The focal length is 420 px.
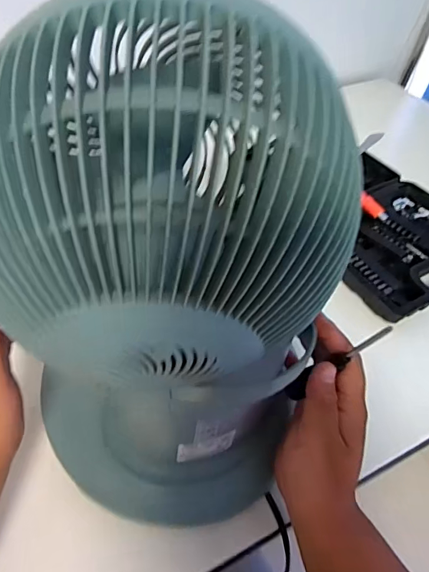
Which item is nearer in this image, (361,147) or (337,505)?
(337,505)

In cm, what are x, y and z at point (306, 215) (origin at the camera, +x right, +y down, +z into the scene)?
(5.2, -4.4, 25.5)

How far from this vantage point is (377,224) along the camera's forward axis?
0.60m

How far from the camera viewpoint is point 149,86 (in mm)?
242

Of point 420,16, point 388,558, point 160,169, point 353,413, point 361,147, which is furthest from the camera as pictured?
point 420,16

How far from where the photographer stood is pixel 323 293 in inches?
10.20

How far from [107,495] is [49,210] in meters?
0.25

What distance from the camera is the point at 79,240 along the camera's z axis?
0.21m

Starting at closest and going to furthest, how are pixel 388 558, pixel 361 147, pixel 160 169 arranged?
pixel 160 169, pixel 388 558, pixel 361 147

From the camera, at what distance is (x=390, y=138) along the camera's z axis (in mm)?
1067

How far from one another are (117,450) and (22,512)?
10.2cm

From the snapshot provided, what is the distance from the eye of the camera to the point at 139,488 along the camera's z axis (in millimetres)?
339

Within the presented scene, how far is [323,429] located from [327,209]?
0.15 metres

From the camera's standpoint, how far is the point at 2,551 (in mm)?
346

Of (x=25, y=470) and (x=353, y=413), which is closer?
(x=353, y=413)

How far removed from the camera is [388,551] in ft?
1.14

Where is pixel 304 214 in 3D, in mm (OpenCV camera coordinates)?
(51, -45, 255)

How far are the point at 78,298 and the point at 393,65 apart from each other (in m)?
1.02

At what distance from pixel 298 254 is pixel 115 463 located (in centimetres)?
22.7

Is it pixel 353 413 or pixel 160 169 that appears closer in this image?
pixel 160 169

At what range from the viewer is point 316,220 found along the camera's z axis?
257mm

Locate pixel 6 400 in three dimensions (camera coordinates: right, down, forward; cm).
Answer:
(-14.2, 7.5, 28.1)

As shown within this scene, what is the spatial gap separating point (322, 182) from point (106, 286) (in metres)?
0.14
